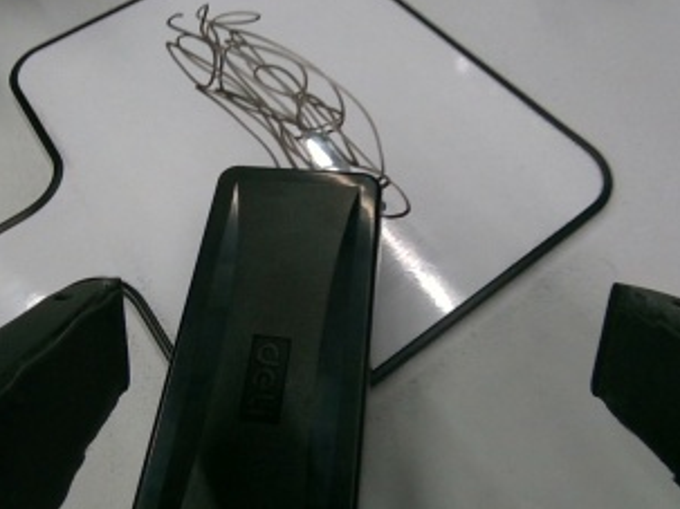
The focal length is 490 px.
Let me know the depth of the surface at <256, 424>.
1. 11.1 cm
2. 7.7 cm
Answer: 1
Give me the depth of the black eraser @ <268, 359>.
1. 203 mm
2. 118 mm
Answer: 2
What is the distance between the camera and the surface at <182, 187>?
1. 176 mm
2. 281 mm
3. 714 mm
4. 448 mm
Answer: 1
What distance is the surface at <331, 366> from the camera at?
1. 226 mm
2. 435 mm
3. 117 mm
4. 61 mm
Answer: 3
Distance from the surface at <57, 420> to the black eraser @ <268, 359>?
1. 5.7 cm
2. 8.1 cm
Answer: 1
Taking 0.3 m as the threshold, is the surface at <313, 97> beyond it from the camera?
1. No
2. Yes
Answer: 1
